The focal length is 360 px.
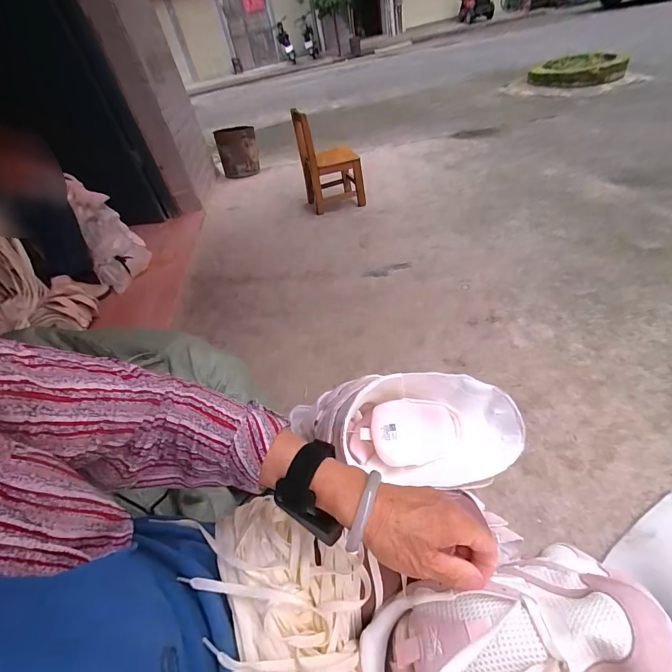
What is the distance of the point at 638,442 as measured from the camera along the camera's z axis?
0.822 meters

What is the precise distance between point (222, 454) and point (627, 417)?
3.218 feet

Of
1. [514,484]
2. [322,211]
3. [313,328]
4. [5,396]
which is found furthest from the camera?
[322,211]

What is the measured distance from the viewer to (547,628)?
28.8cm

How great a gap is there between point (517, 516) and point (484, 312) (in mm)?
650

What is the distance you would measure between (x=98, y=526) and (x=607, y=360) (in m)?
1.191

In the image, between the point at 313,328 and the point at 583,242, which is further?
the point at 583,242

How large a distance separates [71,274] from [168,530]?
5.206ft

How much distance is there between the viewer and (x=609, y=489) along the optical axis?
29.49 inches

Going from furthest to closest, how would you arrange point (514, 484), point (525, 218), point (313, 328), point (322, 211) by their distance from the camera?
point (322, 211), point (525, 218), point (313, 328), point (514, 484)

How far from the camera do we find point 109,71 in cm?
179.6

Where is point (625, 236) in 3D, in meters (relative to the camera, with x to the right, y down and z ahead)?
(1.302, -0.447, 1.629)

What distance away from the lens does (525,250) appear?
1.464 m

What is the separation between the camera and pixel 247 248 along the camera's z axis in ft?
5.704

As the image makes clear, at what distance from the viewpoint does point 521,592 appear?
1.049 ft

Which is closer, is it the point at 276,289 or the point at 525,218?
the point at 276,289

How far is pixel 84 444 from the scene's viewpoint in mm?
252

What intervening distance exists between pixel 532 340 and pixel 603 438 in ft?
1.134

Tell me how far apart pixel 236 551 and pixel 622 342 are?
46.43 inches

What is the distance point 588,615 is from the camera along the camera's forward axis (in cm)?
28.6

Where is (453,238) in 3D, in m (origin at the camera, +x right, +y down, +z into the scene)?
(0.521, -0.432, 1.615)

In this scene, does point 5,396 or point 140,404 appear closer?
point 5,396

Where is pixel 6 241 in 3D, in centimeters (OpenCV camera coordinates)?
(-129.9, -37.3, 143.1)
